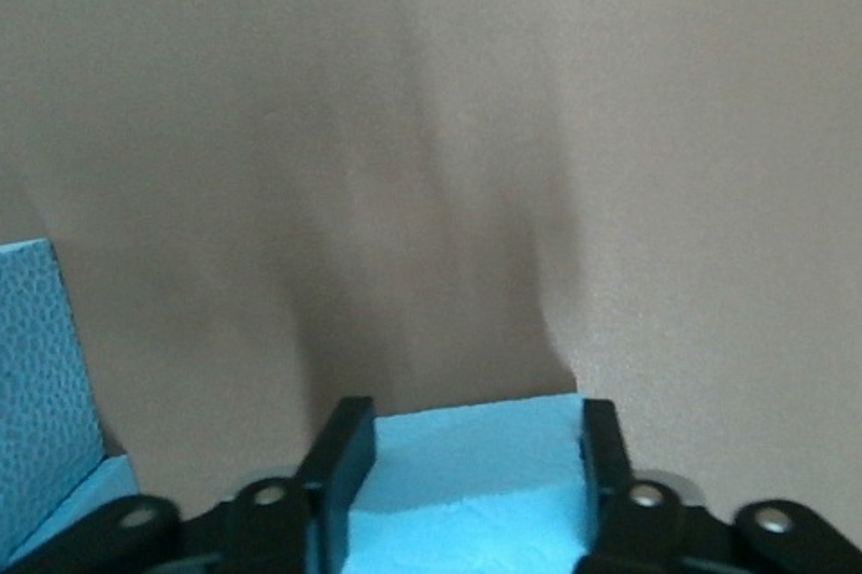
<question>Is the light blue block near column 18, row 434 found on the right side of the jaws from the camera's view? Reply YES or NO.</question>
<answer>NO</answer>
